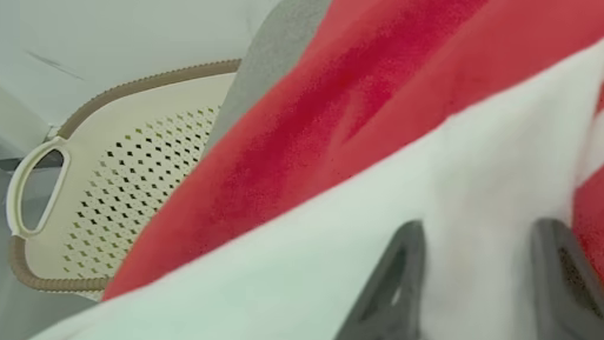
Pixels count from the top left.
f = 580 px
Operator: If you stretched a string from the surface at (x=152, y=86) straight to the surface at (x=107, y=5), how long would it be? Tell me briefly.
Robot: roughly 0.095 m
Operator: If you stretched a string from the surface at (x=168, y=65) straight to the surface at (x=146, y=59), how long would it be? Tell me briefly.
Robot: roughly 0.021 m
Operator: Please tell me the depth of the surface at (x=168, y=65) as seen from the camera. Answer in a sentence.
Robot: It's about 0.593 m away.
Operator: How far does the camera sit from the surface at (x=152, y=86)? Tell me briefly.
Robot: Somewhere near 0.625 m.
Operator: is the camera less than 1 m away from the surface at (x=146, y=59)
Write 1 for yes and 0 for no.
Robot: 1
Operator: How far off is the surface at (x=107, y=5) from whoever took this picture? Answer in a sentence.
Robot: That's 0.553 m.
